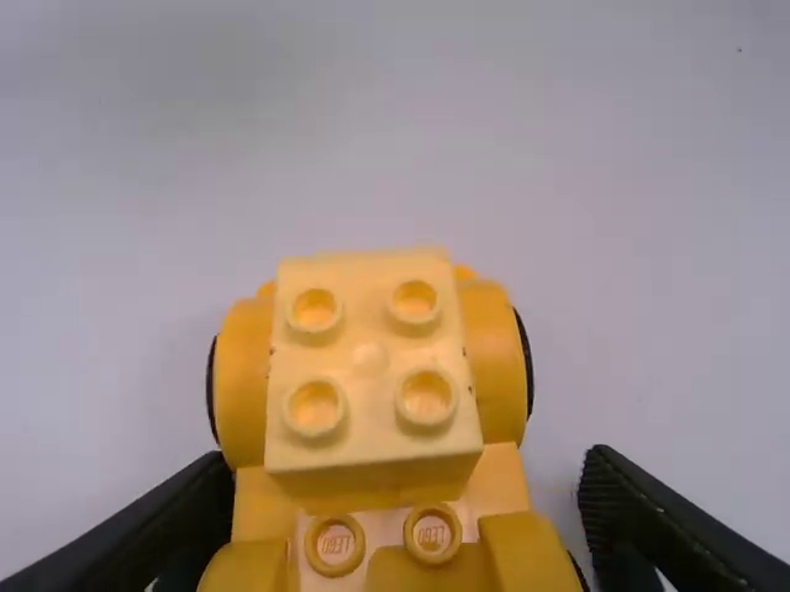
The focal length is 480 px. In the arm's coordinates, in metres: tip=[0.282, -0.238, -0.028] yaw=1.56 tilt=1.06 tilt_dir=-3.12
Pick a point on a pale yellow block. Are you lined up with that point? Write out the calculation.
Pale yellow block: at (367, 358)
Going straight down, the gripper lands at: (408, 475)
Gap right in the picture ≈ -0.005 m
Gap up in the picture ≈ 0.008 m
Picture right, in the arm's axes = (cos(yaw), sin(yaw)) = (cos(1.56), sin(1.56)) = (0.011, 1.000)
Picture up, in the arm's axes = (-sin(yaw), cos(yaw)) = (-1.000, 0.011)
Move = gap right × picture right + gap up × picture up = -0.005 × (0.011, 1.000) + 0.008 × (-1.000, 0.011) = (-0.008, -0.005) m
New position = tip + move = (0.282, -0.238) + (-0.008, -0.005) = (0.274, -0.243) m
Length of the move = √((-0.008)² + (-0.005)²) = 0.009 m
Lined up (within 0.02 m)? 0.009 < 0.02, so yes
